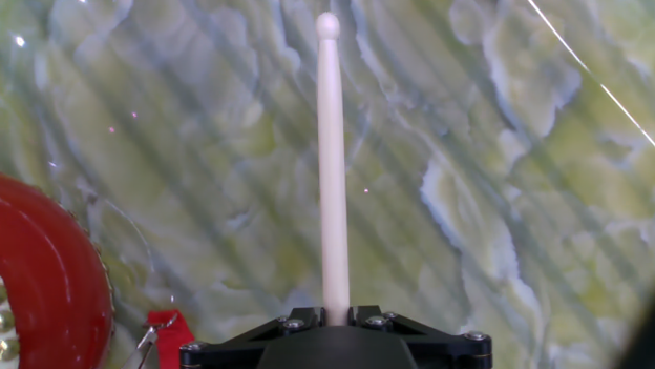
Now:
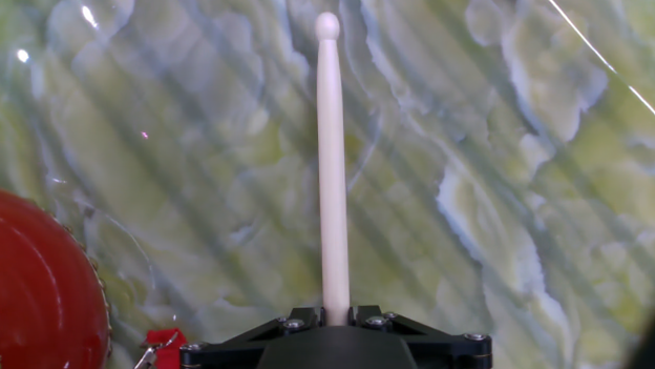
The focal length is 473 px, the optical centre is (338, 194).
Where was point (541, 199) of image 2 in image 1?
[517, 191]
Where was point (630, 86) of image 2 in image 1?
[602, 85]
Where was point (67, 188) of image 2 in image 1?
[71, 176]
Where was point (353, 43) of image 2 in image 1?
[344, 41]
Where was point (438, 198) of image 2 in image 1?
[421, 189]
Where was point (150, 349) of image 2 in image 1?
[151, 329]
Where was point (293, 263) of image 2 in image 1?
[285, 248]
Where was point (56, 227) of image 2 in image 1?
[61, 213]
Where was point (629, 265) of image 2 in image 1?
[597, 253]
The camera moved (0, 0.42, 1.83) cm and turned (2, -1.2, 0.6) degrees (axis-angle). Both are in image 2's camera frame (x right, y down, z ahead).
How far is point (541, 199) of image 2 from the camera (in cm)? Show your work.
Same point in image 1: (517, 191)
Lens distortion: small
With the camera's turn undone = (517, 191) rotated by (-2, 1.2, -0.6) degrees = (529, 206)
Disparity in x = 529 - 541 = -12 px
Pixels from centre = 529 - 338 = 191 px
Depth = (focal length × move right - pixels from centre × move ahead) / disparity = (473 × 0 - 191 × 1.83) / (-12) = (0 - 349.53) / (-12) = -349.53 / (-12) = 29.1 cm
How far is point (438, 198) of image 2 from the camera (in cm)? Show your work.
Same point in image 1: (421, 189)
Lens distortion: small
With the camera's turn undone = (421, 189) rotated by (-2, 1.2, -0.6) degrees = (431, 205)
Disparity in x = 431 - 438 = -7 px, too small to triangulate
Estimated depth ≈ 29.2 cm
